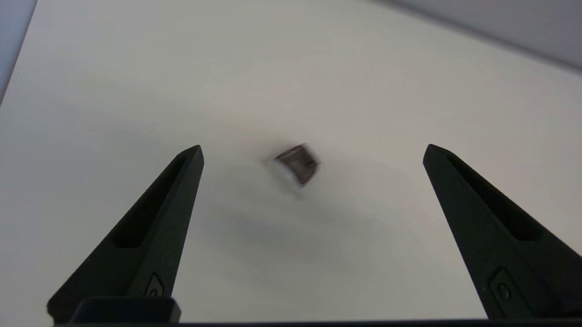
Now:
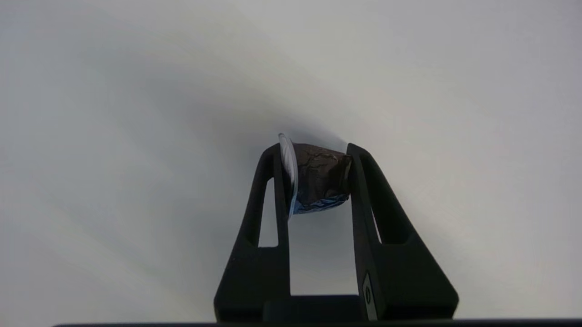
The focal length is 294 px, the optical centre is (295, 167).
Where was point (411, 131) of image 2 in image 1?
[338, 121]
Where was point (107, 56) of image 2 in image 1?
[135, 134]
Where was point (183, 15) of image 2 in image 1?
[175, 95]
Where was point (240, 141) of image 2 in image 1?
[233, 161]
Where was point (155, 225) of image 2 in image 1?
[193, 233]
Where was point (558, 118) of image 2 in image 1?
[429, 84]
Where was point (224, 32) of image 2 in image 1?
[203, 98]
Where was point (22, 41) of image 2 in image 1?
[82, 141]
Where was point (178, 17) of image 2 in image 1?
[172, 97]
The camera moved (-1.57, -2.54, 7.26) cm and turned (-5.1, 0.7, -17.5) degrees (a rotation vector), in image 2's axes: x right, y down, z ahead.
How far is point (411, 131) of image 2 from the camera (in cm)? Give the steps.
Same point in image 1: (338, 121)
Lens distortion: small
Without the rotation = (338, 121) rotated by (5.1, -0.7, 17.5) degrees = (351, 109)
Shift in x = 351 - 411 = -60 px
Pixels from centre = 351 - 295 = 56 px
Depth = (focal length × move right - pixels from centre × move ahead) / shift = (294 × (-1.57) - 56 × 7.26) / (-60) = (-461.58 - 406.56) / (-60) = -868.14 / (-60) = 14.5 cm
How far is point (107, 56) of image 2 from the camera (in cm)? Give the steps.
Same point in image 1: (135, 134)
Lens distortion: small
Without the rotation = (135, 134) rotated by (5.1, -0.7, 17.5) degrees = (149, 58)
Shift in x = 149 - 107 = 42 px
Pixels from centre = 149 - 295 = -146 px
Depth = (focal length × move right - pixels from centre × move ahead) / shift = (294 × (-1.57) - (-146) × 7.26) / 42 = (-461.58 - (-1059.96)) / 42 = 598.38 / 42 = 14.2 cm
